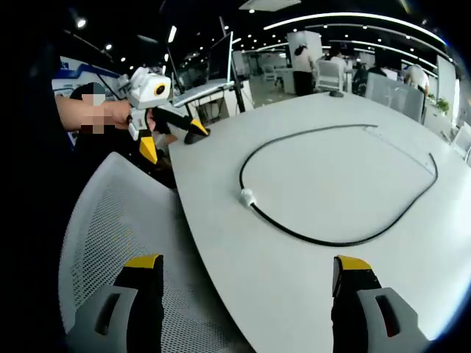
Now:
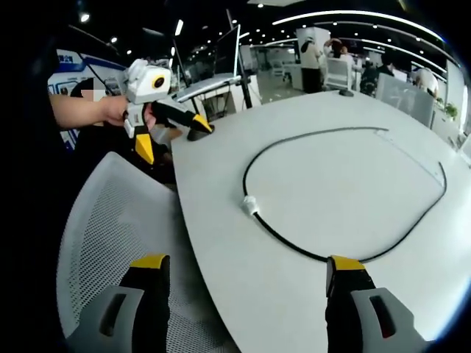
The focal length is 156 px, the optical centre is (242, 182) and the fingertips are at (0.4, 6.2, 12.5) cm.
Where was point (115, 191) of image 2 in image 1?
[118, 191]
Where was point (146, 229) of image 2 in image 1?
[148, 227]
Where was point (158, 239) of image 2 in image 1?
[161, 237]
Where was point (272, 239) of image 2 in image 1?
[269, 226]
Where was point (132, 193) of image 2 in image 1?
[134, 193]
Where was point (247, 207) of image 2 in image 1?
[244, 199]
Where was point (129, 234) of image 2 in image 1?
[133, 233]
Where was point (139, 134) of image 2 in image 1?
[143, 136]
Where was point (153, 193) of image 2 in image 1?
[154, 193]
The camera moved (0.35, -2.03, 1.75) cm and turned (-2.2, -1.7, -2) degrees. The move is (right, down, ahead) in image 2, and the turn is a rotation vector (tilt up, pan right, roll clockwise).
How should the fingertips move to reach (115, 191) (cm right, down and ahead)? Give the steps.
Same point in image 1: (118, 191)
Lens distortion: too large to triangulate
Depth ≈ 20.7 cm
Right of the camera ≈ -22.2 cm
Down from the camera ≈ 1.6 cm
From the fingertips = (right, down, depth) - fingertips = (-22.2, 1.6, 20.7) - (0.4, 6.2, 12.5) = (-22.6, -4.6, 8.2) cm
Would the fingertips close on that exact spot? no
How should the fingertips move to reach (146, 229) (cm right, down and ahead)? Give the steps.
Same point in image 1: (148, 227)
Lens distortion: too large to triangulate
Depth ≈ 22.3 cm
Right of the camera ≈ -16.6 cm
Down from the camera ≈ 8.0 cm
From the fingertips = (right, down, depth) - fingertips = (-16.6, 8.0, 22.3) - (0.4, 6.2, 12.5) = (-17.0, 1.8, 9.8) cm
Would the fingertips close on that exact spot? no
